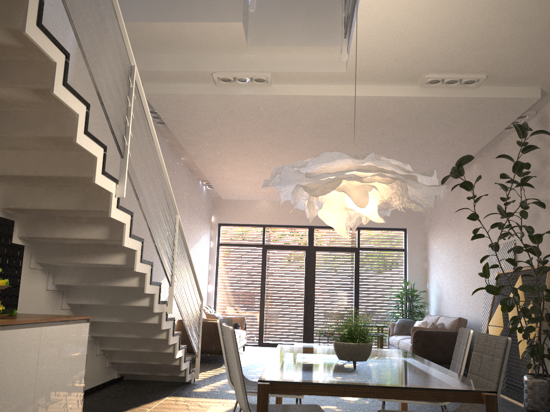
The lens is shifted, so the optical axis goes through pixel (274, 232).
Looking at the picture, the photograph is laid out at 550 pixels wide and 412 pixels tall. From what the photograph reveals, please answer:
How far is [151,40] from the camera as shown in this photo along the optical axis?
5036mm

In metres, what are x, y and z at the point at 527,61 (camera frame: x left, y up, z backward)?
(-2.55, 1.72, -4.81)

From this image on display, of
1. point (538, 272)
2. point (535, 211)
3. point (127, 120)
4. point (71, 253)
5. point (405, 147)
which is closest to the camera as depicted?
point (127, 120)

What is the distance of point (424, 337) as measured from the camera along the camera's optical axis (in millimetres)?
7649

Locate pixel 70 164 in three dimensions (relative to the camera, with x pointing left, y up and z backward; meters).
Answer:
(1.35, 0.44, -3.13)

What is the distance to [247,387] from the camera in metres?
3.29

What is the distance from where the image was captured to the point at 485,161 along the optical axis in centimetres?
770

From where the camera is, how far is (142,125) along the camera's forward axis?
3742mm

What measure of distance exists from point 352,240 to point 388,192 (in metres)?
8.68

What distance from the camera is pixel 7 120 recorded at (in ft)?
9.45

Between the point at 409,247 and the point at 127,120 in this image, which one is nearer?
the point at 127,120

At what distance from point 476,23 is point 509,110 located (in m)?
1.84

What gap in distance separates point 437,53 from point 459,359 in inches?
121

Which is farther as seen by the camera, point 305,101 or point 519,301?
point 305,101

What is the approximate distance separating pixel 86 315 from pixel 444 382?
3713 millimetres

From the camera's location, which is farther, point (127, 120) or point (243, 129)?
point (243, 129)

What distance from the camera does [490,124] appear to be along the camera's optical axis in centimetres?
613

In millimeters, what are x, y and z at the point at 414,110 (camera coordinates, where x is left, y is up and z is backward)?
(-1695, 1484, -5784)

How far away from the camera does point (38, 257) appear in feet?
13.0

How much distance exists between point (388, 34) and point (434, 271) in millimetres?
7054

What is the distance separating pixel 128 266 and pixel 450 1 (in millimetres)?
3489

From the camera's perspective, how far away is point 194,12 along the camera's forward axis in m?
4.69

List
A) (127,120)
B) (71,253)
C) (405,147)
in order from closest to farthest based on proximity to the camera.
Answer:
(127,120), (71,253), (405,147)
